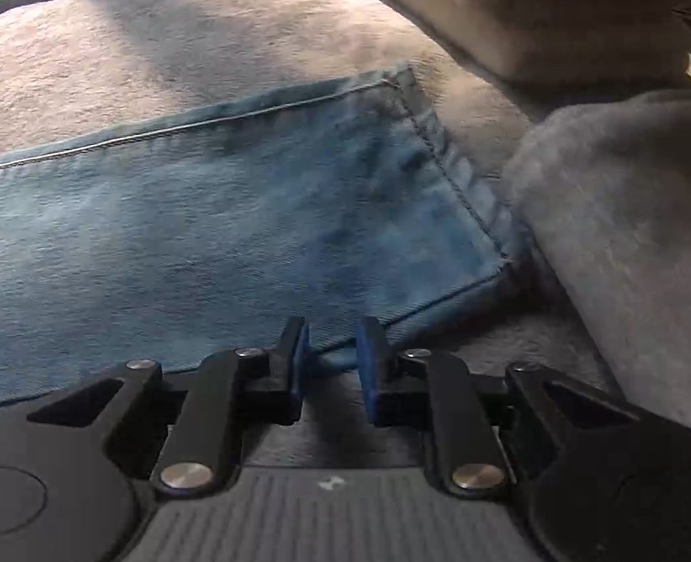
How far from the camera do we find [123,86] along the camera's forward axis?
0.763ft

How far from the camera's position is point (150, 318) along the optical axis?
156 mm

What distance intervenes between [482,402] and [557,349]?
3.97 inches

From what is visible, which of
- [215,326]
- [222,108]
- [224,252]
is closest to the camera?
[215,326]

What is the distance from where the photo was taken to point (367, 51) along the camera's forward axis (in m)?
0.281

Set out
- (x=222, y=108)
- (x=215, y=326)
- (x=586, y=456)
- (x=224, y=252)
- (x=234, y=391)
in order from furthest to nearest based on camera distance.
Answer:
(x=222, y=108)
(x=224, y=252)
(x=215, y=326)
(x=234, y=391)
(x=586, y=456)

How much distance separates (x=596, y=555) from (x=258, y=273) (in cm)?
14.7

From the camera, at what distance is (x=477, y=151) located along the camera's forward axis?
0.763 feet

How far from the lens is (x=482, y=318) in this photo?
0.569 ft

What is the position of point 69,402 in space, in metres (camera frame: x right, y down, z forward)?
(-0.045, 0.021, 0.072)

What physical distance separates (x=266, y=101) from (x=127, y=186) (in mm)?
81

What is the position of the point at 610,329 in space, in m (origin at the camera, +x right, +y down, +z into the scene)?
(0.091, 0.019, 0.152)

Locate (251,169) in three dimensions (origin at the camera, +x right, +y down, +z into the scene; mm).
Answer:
(-40, -47, 205)

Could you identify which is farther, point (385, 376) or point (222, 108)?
point (222, 108)

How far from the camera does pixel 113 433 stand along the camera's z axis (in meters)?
0.063

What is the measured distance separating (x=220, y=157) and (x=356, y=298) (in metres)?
0.091

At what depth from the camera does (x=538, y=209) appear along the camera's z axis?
0.586 ft

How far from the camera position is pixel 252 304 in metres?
0.158

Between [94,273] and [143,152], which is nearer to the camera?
[94,273]

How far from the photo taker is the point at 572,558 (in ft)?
0.140

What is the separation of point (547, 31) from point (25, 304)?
0.276m

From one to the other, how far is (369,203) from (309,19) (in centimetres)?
18.0

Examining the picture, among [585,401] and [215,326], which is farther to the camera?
[215,326]
